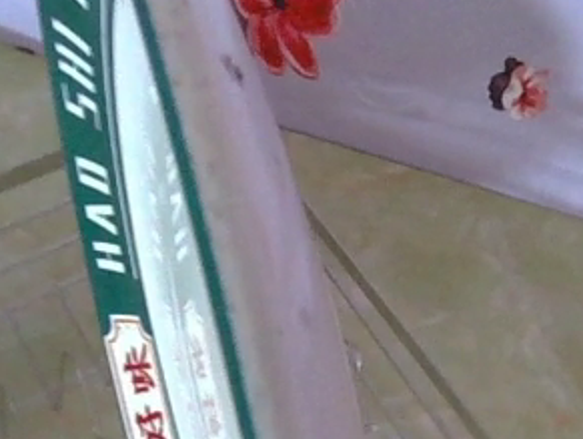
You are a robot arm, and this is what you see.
The camera sees the surface at (371, 345) at a depth of 48.3 centimeters.
The range from the camera to the surface at (35, 429) is 45.1 centimeters.
Depth-wise, of the surface at (379, 117) and the surface at (67, 13), the nearer is the surface at (67, 13).
The surface at (571, 221) lies at roughly 54.0 centimeters from the camera.
Between the surface at (73, 57) and the surface at (377, 61), the one that comes first in depth is the surface at (73, 57).
A string stretched from the surface at (73, 57) to the surface at (379, 117) would measure 38.9 centimeters.
